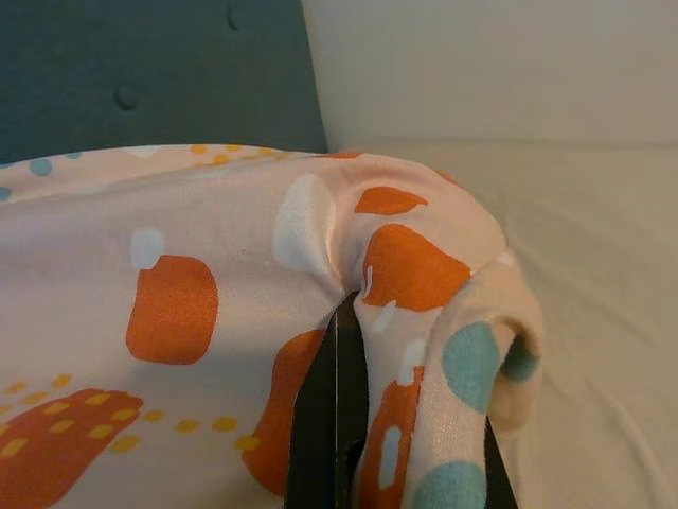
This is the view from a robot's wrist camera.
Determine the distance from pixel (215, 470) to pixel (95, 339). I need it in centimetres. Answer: Roughly 5.7 cm in a straight line.
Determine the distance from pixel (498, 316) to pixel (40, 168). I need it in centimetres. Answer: Roughly 14.1 cm in a straight line.
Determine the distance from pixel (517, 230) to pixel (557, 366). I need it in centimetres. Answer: Roughly 21.9 cm in a straight line.
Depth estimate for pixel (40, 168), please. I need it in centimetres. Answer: 13.5 cm from the camera.
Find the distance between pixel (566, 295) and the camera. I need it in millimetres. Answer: It's about 476 mm away.
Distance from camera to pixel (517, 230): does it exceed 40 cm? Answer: yes
